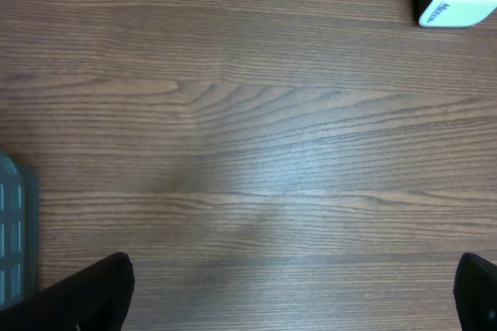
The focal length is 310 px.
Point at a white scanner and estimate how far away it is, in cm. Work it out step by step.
Location: (452, 8)
Opposite edges: (419, 8), (494, 8)
Apparent size = 494 - 419 = 75 px
Physical size ~ 8.7 cm
Distance from the camera = focal length * physical size / apparent size = 310 * 8.7 / 75 = 36.0 cm
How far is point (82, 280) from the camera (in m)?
0.07
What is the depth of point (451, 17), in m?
0.37
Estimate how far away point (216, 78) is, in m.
0.34
